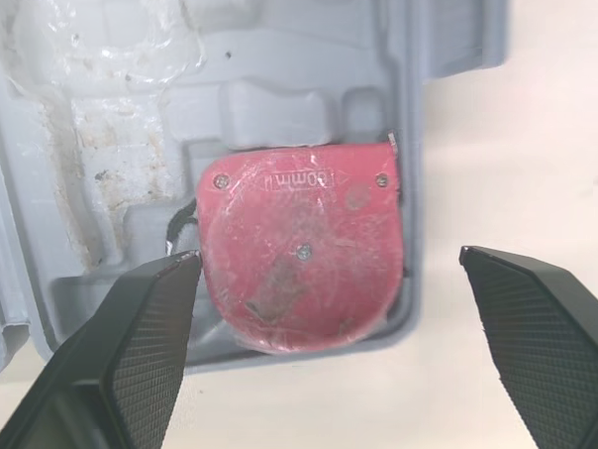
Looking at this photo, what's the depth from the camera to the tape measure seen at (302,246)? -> 11.0 cm
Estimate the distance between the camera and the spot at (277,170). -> 11.0 cm
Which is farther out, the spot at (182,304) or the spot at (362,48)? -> the spot at (362,48)
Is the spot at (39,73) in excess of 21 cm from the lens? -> no
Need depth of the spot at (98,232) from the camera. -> 12.1 cm
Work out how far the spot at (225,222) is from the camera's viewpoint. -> 10.9 cm
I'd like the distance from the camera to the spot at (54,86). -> 11.4 cm
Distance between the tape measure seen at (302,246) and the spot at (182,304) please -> 3.8 cm
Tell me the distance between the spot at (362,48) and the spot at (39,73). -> 9.6 cm
